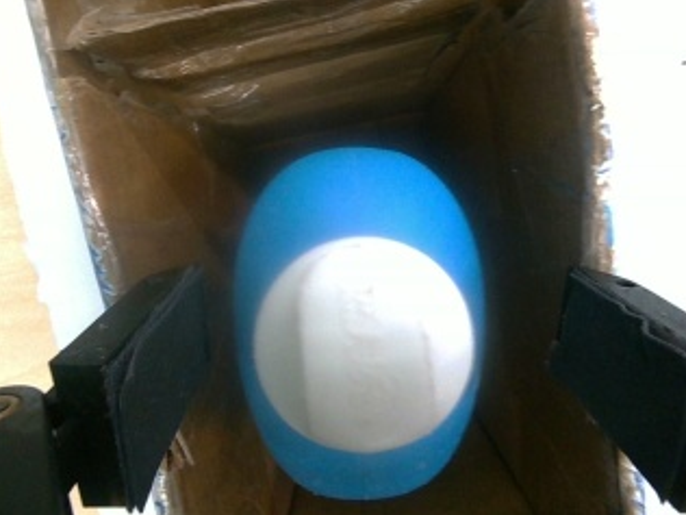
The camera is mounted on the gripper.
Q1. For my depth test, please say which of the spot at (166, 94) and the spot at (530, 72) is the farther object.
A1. The spot at (166, 94).

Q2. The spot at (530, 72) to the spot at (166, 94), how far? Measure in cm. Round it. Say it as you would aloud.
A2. Ten centimetres.

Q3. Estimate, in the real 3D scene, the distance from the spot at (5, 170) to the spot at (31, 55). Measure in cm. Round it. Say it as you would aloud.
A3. Seven centimetres.

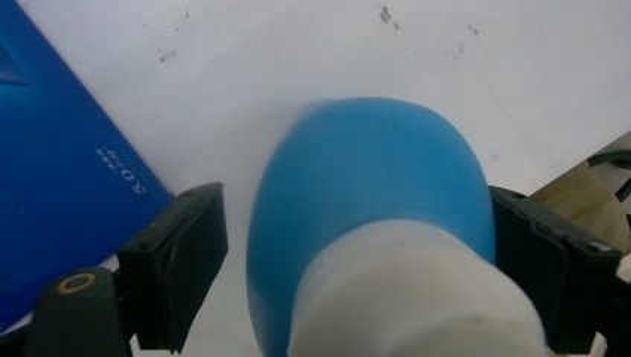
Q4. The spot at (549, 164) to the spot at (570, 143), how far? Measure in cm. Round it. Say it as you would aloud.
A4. Two centimetres.

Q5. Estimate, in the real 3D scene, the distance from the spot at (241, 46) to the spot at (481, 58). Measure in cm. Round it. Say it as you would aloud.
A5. Sixteen centimetres.

